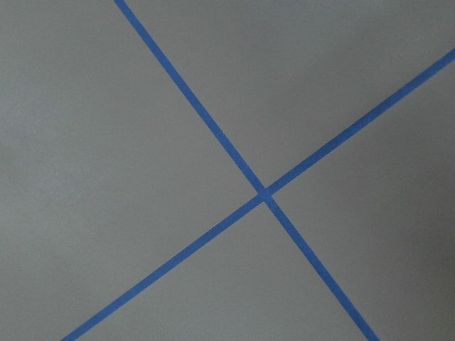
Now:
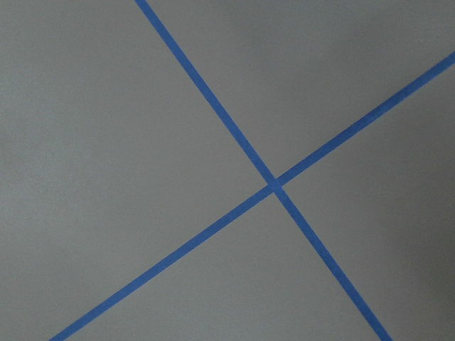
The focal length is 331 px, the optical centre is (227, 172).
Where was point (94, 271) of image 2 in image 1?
[94, 279]
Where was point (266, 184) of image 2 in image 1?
[256, 193]
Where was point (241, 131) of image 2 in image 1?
[232, 143]
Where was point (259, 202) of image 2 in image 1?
[250, 210]
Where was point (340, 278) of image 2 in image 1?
[329, 283]
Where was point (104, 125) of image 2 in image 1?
[102, 140]
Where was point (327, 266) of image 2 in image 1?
[316, 271]
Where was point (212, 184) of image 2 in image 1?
[205, 194]
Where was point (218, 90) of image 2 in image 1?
[209, 105]
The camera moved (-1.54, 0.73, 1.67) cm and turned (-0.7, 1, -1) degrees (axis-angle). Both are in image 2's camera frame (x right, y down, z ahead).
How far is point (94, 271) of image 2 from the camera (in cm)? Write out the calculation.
In image 1: (94, 279)
Lens distortion: small
Without the rotation = (94, 279) rotated by (0.7, -1, 1) degrees = (86, 273)
Disparity in x = 86 − 94 = -8 px, too small to triangulate
Estimated depth ≈ 37.5 cm
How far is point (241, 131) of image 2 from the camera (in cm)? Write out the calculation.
In image 1: (232, 143)
Lens distortion: small
Without the rotation = (232, 143) rotated by (0.7, -1, 1) degrees = (227, 139)
Disparity in x = 227 − 241 = -14 px
Pixels from centre = 227 − 227 = 0 px
Depth = (focal length × move right − pixels from centre × move ahead) / disparity = (331 × (-1.54) − 0 × 1.67) / (-14) = (-509.74 − 0) / (-14) = -509.74 / (-14) = 36.4 cm
